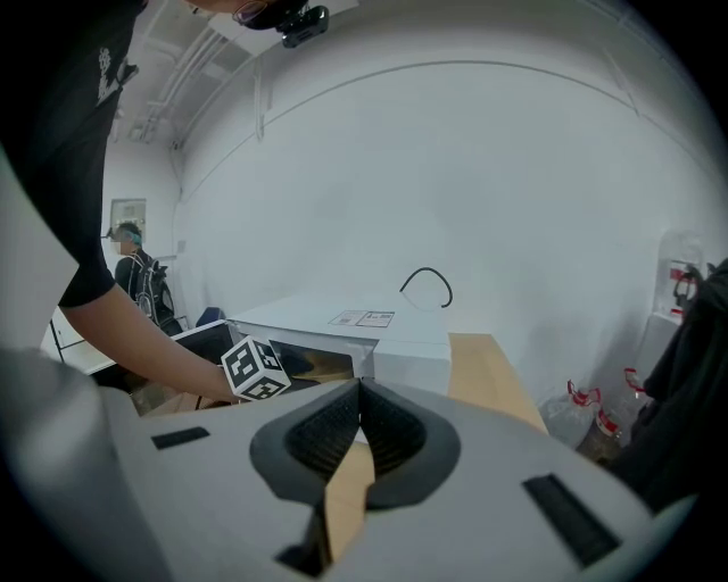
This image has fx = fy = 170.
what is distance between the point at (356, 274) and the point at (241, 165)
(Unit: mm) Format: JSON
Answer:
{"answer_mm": 1127}
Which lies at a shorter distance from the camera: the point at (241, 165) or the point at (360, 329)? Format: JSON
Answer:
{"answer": "point at (360, 329)"}
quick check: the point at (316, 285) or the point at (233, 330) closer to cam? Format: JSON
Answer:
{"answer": "point at (233, 330)"}
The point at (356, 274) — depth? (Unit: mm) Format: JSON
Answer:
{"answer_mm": 767}
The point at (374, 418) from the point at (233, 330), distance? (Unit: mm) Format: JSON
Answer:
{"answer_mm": 363}
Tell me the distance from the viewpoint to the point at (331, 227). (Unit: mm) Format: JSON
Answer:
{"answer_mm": 756}
